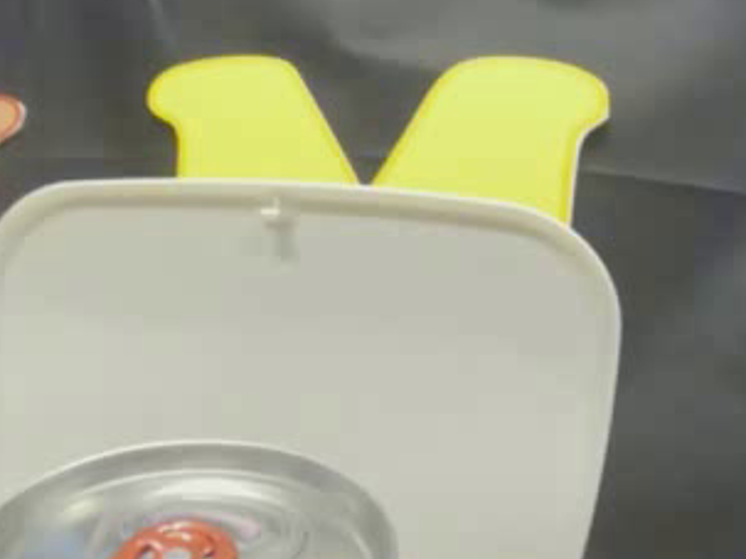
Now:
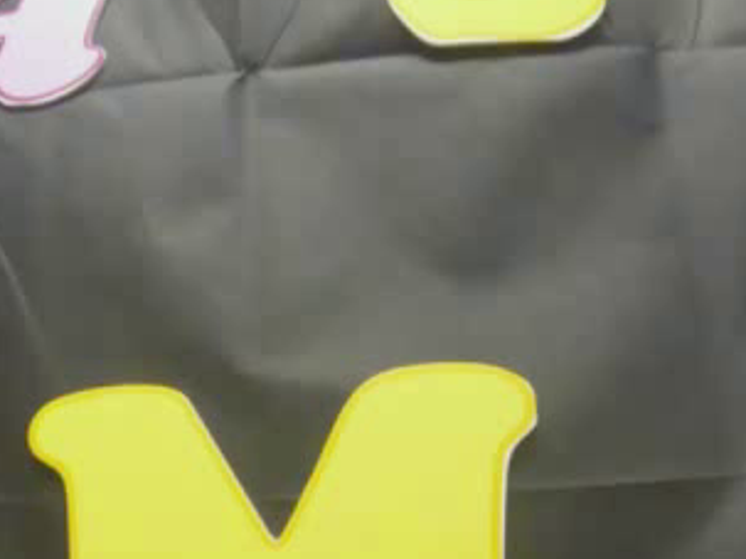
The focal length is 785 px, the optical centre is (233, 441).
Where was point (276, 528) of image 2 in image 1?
[366, 177]
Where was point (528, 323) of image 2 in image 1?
[609, 43]
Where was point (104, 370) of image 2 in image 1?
[221, 45]
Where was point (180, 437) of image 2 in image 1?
[286, 97]
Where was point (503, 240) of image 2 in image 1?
out of view
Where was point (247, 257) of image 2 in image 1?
out of view
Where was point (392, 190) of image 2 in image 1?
out of view
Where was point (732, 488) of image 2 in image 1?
out of view
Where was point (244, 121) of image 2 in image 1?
out of view
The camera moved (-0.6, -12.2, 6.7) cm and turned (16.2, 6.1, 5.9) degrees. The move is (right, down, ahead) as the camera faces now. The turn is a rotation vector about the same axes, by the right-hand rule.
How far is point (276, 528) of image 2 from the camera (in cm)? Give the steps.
Same point in image 1: (366, 177)
Lens distortion: too large to triangulate
Depth by eye ≈ 52.0 cm
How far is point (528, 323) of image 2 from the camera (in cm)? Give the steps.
Same point in image 1: (609, 43)
Lens distortion: too large to triangulate
Depth by eye ≈ 49.5 cm
